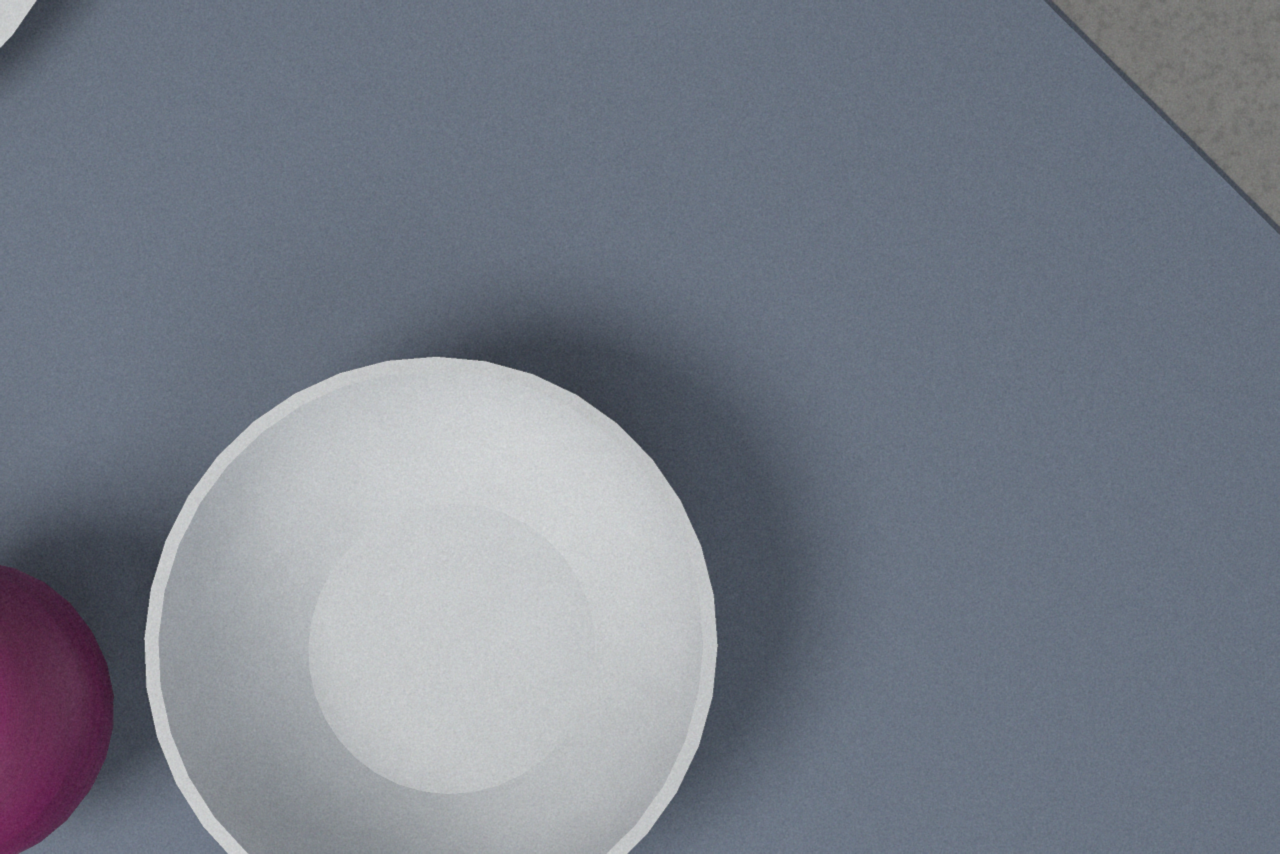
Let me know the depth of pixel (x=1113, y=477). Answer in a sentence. It's 51.8 centimeters away.
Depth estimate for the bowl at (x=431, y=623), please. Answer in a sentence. I'd say 52.0 centimeters.
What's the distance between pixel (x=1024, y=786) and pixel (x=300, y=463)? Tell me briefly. roughly 17.7 centimeters
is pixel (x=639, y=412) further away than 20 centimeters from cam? yes
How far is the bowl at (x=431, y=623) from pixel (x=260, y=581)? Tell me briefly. About 4.0 centimeters, straight-line.
